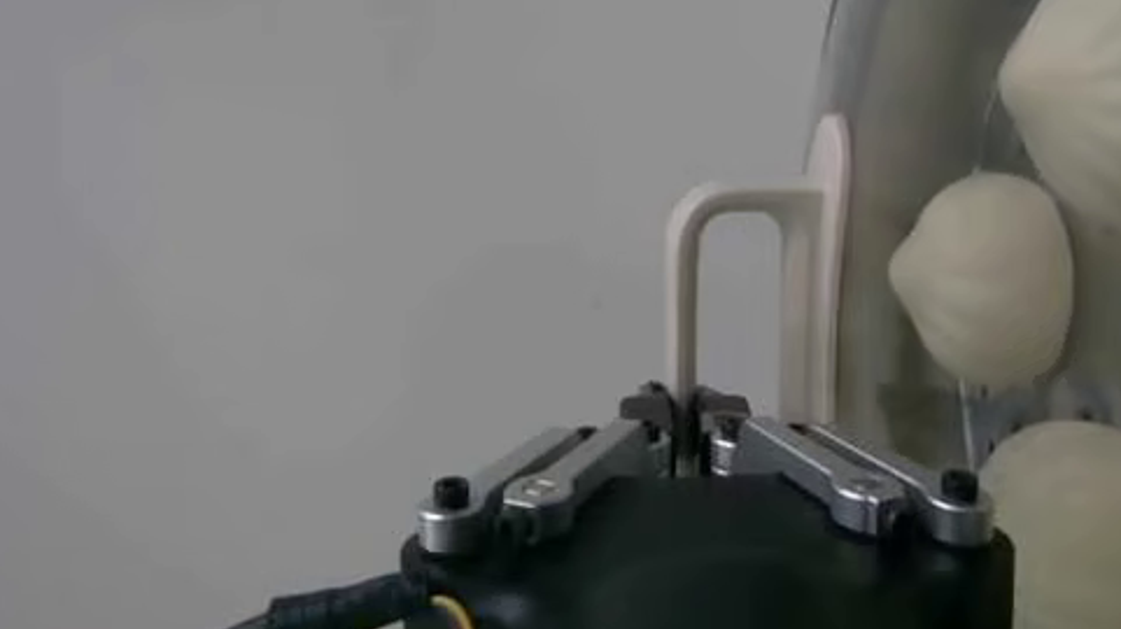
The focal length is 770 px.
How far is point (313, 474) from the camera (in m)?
0.554
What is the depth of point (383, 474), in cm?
55.5
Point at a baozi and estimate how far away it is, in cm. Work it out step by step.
Location: (984, 262)
Edges: (914, 326), (1068, 238)
Span in the image = sqrt((1068 - 914)**2 + (326 - 238)**2) = 177 px
Physical span ~ 6.0 cm
Depth = focal length * physical span / span in the image = 770 * 6.0 / 177 = 26.1 cm
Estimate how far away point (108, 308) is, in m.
0.530
